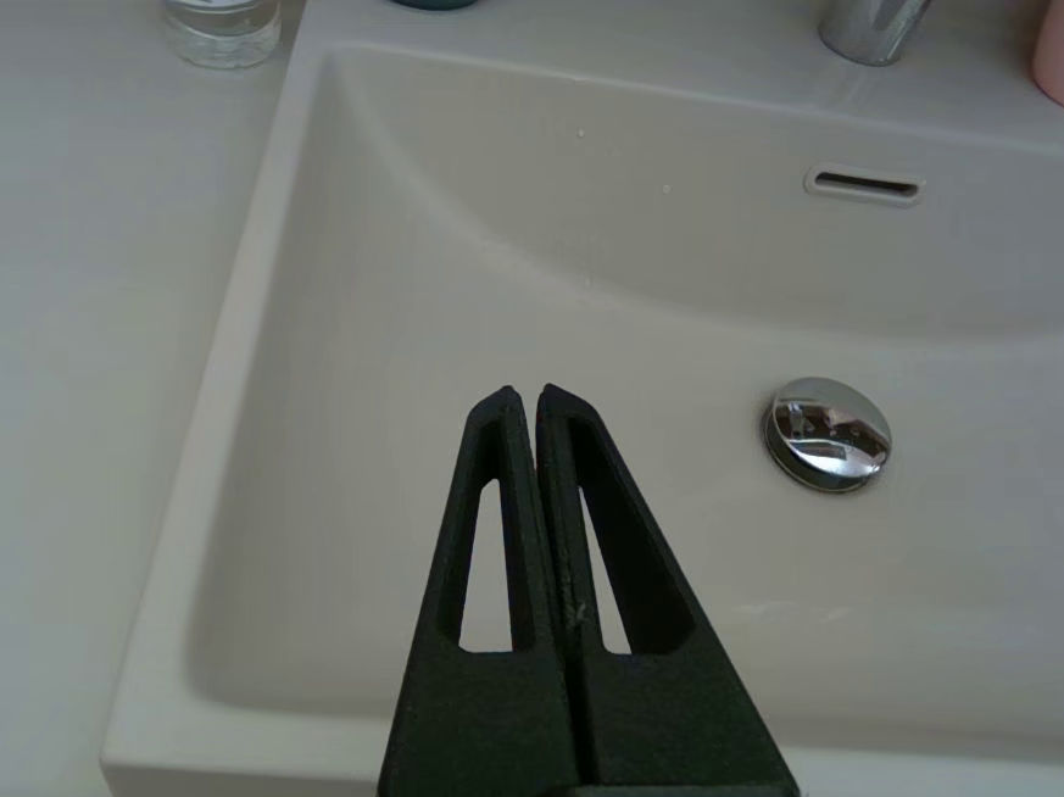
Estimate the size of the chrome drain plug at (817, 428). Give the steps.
Physical size ~ 6.8 cm
Edge pixels: (773, 399), (880, 471)
Size in pixels = sqrt((880 - 773)**2 + (471 - 399)**2) = 129 px
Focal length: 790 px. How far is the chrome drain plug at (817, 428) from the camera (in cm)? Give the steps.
Depth = focal length * physical size / size in pixels = 790 * 6.8 / 129 = 41.6 cm
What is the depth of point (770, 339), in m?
0.485
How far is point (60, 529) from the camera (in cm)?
31.2
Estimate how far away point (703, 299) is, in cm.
47.9
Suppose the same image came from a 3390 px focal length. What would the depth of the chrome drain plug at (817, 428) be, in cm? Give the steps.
Depth = focal length * physical size / size in pixels = 3390 * 6.8 / 129 = 178.7 cm
